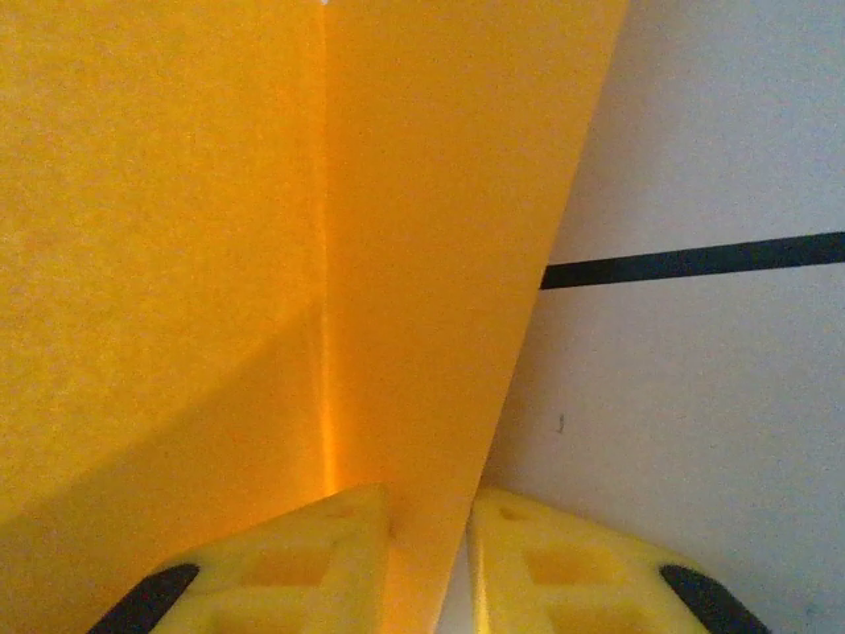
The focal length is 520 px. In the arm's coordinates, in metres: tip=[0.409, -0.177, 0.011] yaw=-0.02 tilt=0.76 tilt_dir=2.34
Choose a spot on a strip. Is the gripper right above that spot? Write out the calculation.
Strip: pixel (823, 247)
Where the gripper would land: (432, 508)
Error right in the image ≈ 0.058 m
Error up in the image ≈ 0.042 m
Image right, in the arm's axes = (cos(yaw), sin(yaw)) = (cos(-0.02), sin(-0.02)) = (1.000, -0.020)
Image up, in the arm's axes = (-sin(yaw), cos(yaw)) = (0.020, 1.000)
Move = error right · image right + error up · image up = 0.058 · (1.000, -0.020) + 0.042 · (0.020, 1.000) = (0.059, 0.041) m
New position = tip + move = (0.409, -0.177) + (0.059, 0.041) = (0.468, -0.136) m
Length of the move = √(0.059² + 0.041²) = 0.072 m
Lined up (within 0.02 m)? 0.072 ≥ 0.02, so no
